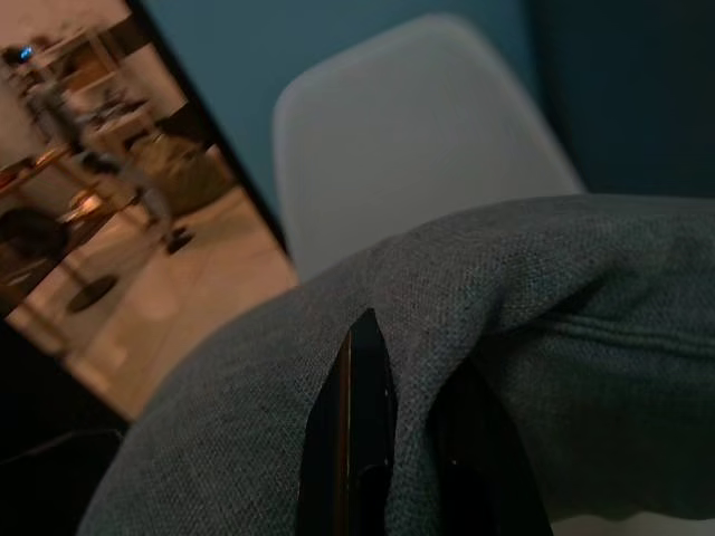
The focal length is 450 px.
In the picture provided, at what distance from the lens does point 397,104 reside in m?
0.518

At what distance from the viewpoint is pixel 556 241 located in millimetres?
91

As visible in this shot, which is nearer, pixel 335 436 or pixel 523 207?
pixel 335 436

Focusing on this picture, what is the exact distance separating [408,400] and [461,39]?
0.508 metres

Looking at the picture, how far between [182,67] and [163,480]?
22.68 inches

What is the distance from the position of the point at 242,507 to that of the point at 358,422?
0.039 metres

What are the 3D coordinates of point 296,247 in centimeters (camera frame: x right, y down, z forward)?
(-7.6, -1.7, 56.1)

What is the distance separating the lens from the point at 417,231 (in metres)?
0.136

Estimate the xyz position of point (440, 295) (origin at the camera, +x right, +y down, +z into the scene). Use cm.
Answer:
(1.5, 0.6, 8.2)

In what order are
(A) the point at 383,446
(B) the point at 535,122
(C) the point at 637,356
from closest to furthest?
(A) the point at 383,446 → (C) the point at 637,356 → (B) the point at 535,122

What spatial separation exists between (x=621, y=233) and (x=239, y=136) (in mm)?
573

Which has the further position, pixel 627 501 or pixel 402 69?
pixel 402 69

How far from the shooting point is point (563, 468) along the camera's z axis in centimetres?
11.4

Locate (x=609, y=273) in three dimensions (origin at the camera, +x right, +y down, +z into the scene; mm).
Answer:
(52, 3, 94)

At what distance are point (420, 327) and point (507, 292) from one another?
0.062 feet

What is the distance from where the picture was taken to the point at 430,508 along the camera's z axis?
65 millimetres

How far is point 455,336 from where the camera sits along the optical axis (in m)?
0.075

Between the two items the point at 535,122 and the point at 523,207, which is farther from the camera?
the point at 535,122

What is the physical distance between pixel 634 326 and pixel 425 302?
0.163 ft

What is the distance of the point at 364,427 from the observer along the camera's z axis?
0.069 m

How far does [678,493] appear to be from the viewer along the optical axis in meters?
0.112

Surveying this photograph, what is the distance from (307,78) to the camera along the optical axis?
1.753 ft

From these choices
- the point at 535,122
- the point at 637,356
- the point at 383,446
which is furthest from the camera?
the point at 535,122
